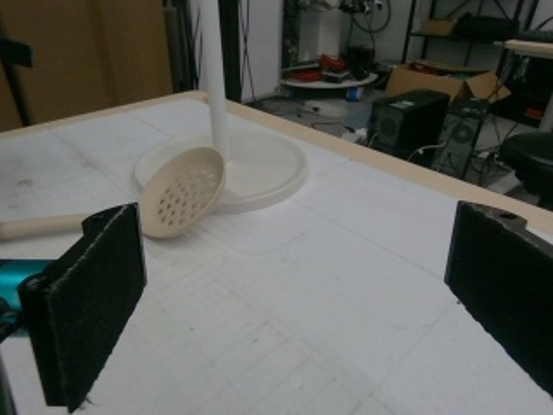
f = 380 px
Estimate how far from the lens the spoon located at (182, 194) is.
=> Close to 36.3 centimetres.
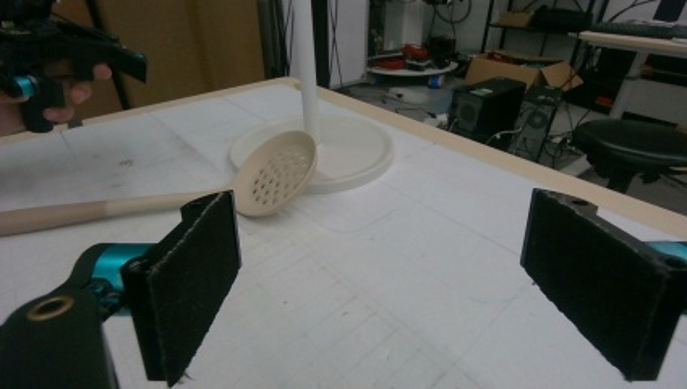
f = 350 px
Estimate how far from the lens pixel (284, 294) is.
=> Close to 26.2 centimetres.
